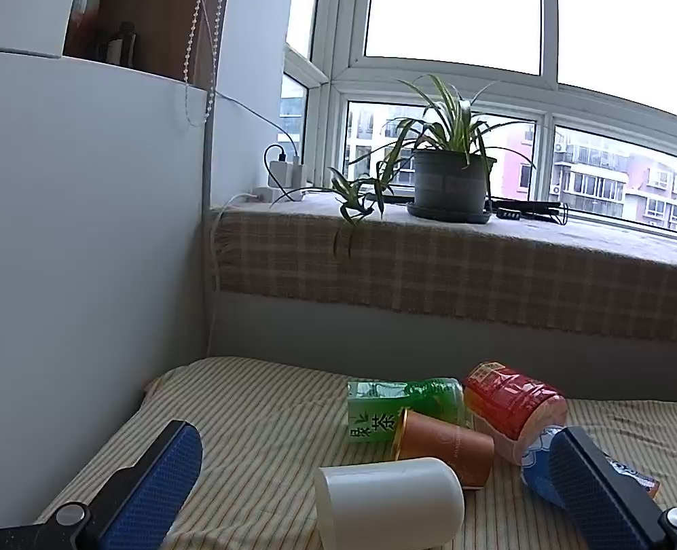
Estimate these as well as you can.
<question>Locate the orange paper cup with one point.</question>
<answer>(x=444, y=444)</answer>
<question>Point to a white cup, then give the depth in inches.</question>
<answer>(x=389, y=508), 9.3 inches</answer>
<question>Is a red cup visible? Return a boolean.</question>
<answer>true</answer>
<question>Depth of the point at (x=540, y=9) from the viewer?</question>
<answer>~42.5 inches</answer>
